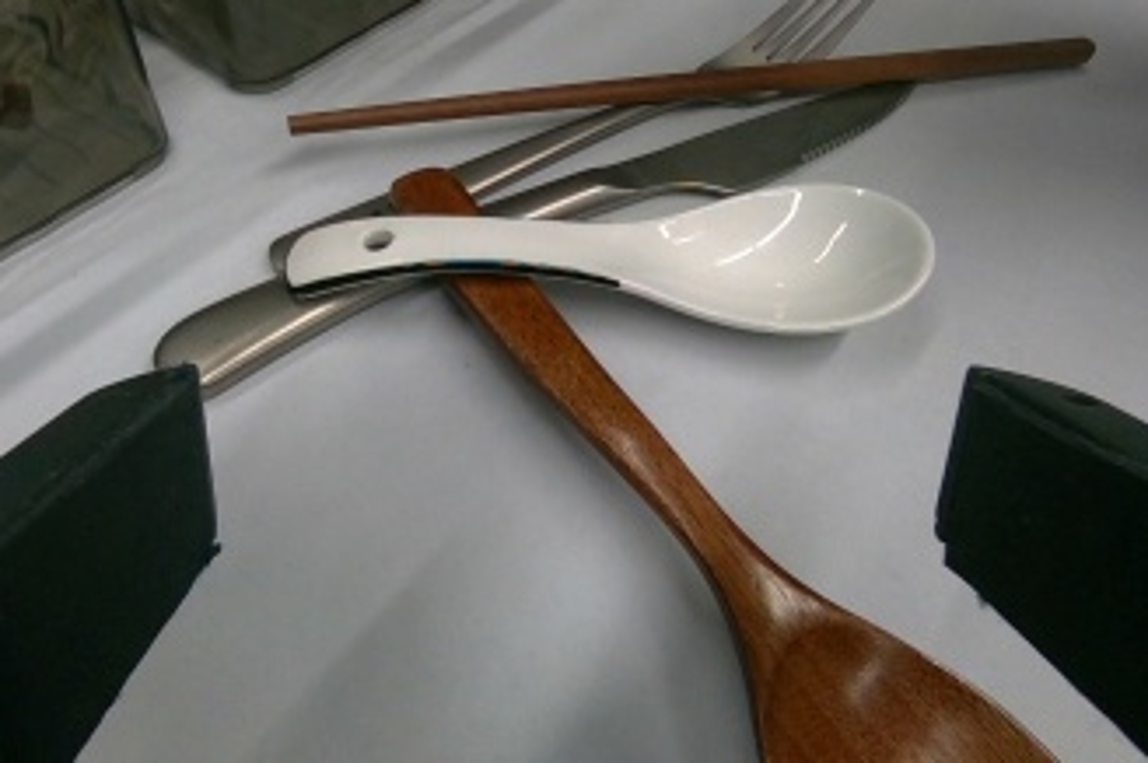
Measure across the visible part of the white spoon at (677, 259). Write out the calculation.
Actual size: about 13.2 cm
Opposite edges: (288, 259), (932, 259)
Apparent size = 932 - 288 = 644 px
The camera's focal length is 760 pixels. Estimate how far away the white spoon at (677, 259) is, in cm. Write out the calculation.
Distance from the camera = focal length * actual size / apparent size = 760 * 13.2 / 644 = 15.6 cm
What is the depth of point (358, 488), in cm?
14.0
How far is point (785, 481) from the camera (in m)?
0.15
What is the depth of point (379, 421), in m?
0.15
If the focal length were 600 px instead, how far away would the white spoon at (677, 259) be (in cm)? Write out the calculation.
Distance from the camera = focal length * actual size / apparent size = 600 * 13.2 / 644 = 12.3 cm
